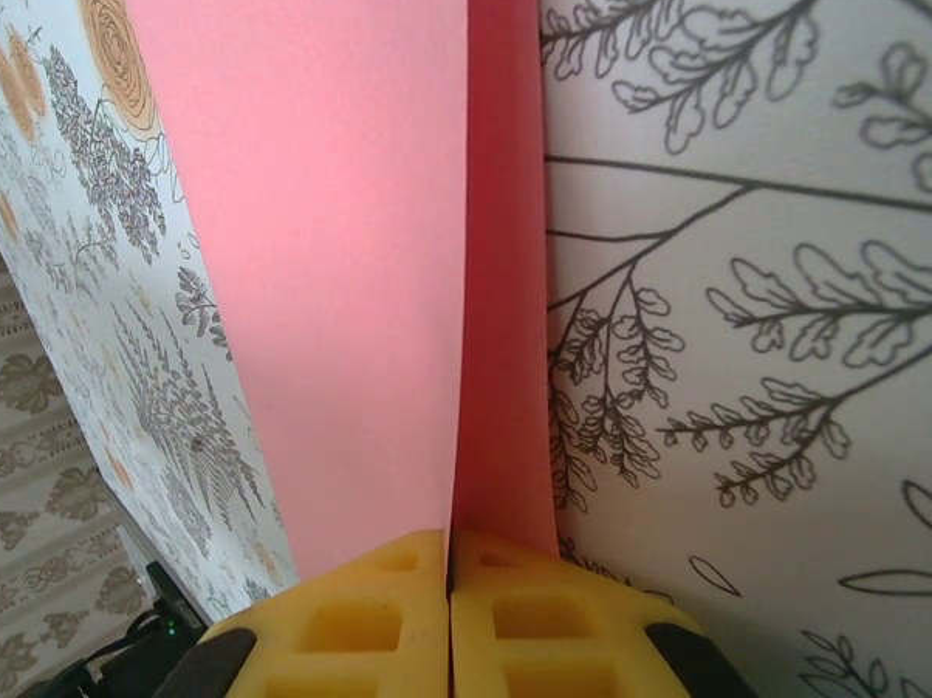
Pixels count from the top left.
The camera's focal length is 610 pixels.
According to the wrist camera, the orange printed rose at column 112, row 36 sits relative to the claw's center line at 7.4 centimeters up.
I need to move sideways to line up with the orange printed rose at column 112, row 36, and the move is 7.6 centimeters left.
